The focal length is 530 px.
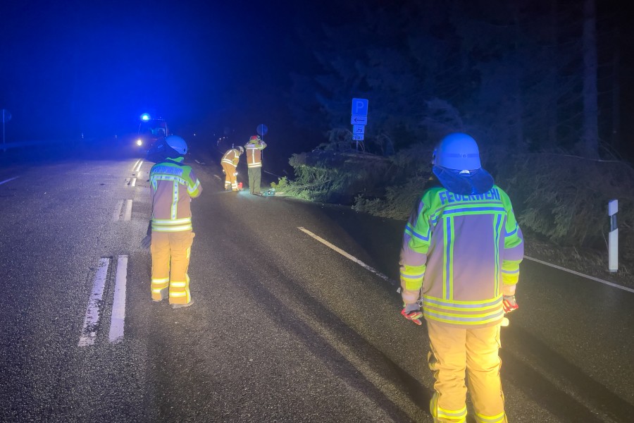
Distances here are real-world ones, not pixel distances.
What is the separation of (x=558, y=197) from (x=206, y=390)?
324 inches

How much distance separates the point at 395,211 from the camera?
13117 millimetres

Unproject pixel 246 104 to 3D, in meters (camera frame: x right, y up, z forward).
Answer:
(-8.50, 12.94, 64.56)

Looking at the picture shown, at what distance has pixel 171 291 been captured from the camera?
5.98 m

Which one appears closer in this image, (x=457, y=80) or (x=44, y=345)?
(x=44, y=345)

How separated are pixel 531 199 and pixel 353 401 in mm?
7892

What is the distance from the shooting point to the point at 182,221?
5840mm

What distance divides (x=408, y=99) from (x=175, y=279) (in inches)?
756

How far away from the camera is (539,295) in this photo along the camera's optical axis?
22.5ft

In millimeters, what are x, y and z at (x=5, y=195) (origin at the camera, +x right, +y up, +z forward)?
(-8223, 419, 14078)

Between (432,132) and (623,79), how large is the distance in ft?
26.8

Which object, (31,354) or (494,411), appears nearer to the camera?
(494,411)

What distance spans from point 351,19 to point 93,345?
29.9m

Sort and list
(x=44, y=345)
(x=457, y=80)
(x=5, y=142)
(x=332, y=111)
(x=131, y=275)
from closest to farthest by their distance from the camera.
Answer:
(x=44, y=345) < (x=131, y=275) < (x=457, y=80) < (x=332, y=111) < (x=5, y=142)

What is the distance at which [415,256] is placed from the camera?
3289 mm

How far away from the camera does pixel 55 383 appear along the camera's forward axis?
4238mm

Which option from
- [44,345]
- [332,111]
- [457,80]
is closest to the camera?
[44,345]

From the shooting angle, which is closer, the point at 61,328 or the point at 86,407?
the point at 86,407

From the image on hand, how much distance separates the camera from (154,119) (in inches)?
1347

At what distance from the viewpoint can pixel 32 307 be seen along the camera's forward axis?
5.89 m

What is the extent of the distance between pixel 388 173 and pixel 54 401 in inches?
496

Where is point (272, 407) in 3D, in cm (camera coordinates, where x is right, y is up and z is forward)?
(-33, -147, 400)

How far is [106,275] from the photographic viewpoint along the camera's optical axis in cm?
718
